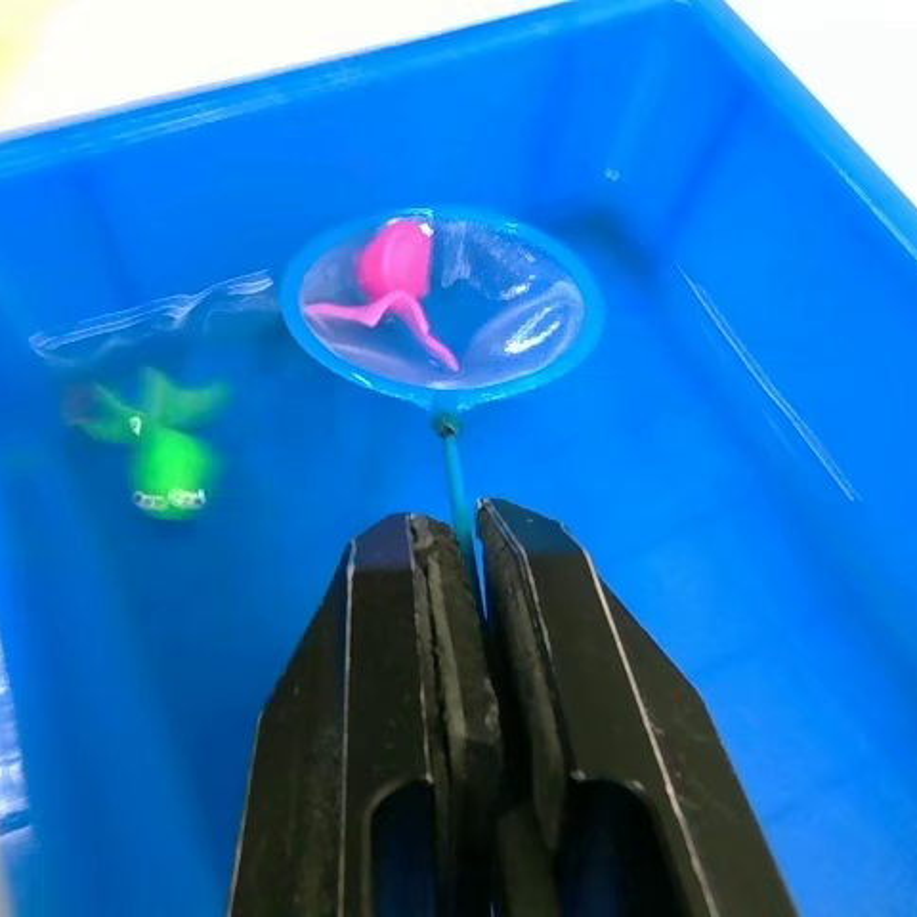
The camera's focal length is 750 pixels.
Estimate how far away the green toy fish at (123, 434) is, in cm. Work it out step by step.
Physical size ~ 3.8 cm
Opposite edges: (72, 422), (218, 458)
Apparent size = sqrt((218 - 72)**2 + (458 - 422)**2) = 150 px
Distance from the camera = focal length * physical size / apparent size = 750 * 3.8 / 150 = 19.0 cm
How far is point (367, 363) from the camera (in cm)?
15.6
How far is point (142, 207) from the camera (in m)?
0.173
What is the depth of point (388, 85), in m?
0.174
